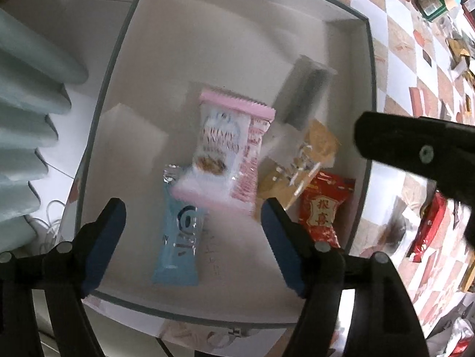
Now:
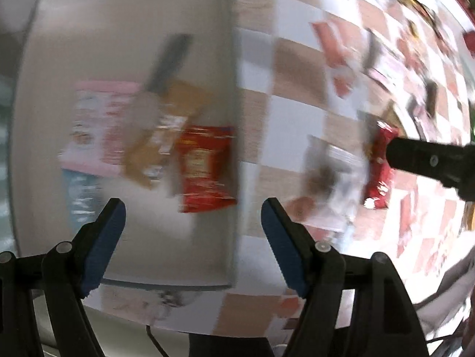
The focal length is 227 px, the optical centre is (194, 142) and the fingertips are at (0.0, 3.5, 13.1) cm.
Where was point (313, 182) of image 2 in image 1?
[384, 234]
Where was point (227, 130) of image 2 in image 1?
[350, 182]
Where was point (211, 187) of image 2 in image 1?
[330, 237]
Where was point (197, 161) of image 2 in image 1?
[324, 210]
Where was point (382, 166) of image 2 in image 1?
[430, 227]
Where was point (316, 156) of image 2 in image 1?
[392, 213]
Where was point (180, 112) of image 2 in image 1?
[316, 156]
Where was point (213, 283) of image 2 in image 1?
[282, 321]
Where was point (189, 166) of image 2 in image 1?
[316, 213]
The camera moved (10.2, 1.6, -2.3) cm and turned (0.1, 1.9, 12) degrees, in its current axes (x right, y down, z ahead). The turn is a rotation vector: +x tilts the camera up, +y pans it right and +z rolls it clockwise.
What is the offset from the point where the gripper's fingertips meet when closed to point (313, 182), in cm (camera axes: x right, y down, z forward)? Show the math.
Same point in image 1: (384, 234)
Lens distortion: too large to triangulate
Estimated depth ~ 19.1 cm
Right of the camera ~ 11.3 cm
Down from the camera ~ 3.7 cm
From the fingertips = (right, down, depth) - fingertips = (11.3, 3.7, 19.1) - (0.0, 3.5, 13.1) = (11.3, 0.2, 6.0) cm
Is that point where the fingertips would close? no
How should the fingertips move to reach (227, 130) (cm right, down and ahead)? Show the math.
Same point in image 1: (350, 182)
Lens distortion: too large to triangulate
Estimated depth ~ 18.5 cm
Right of the camera = (x - centre x) * depth / focal length = (227 - 194) * 18.5 / 227 = 2.7 cm
Down from the camera = (y - centre y) * depth / focal length = (130 - 142) * 18.5 / 227 = -1.0 cm
From the fingertips = (right, down, depth) - fingertips = (2.7, -1.0, 18.5) - (0.0, 3.5, 13.1) = (2.7, -4.5, 5.4) cm
Is that point where the fingertips would close? no
